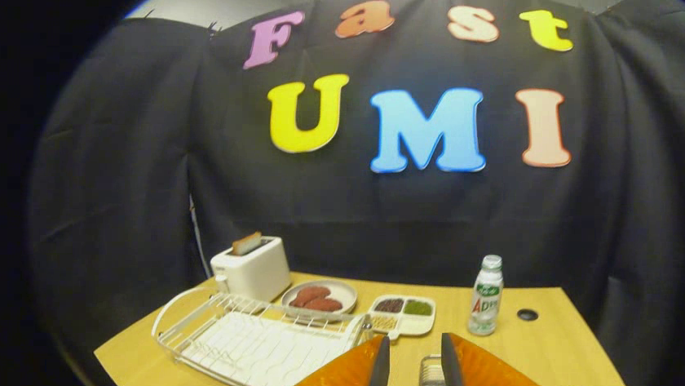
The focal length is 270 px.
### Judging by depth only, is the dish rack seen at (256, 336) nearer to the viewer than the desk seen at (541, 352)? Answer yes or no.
no

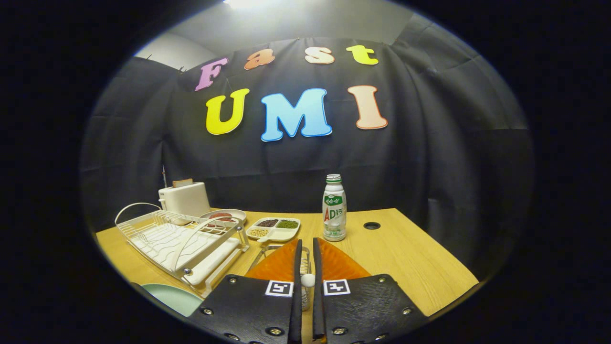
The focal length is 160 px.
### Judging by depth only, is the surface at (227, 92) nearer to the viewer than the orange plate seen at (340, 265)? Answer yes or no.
no

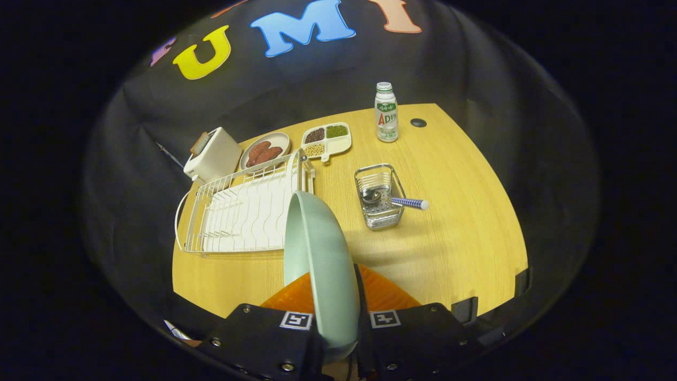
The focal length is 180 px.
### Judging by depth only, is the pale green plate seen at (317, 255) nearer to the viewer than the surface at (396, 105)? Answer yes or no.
yes

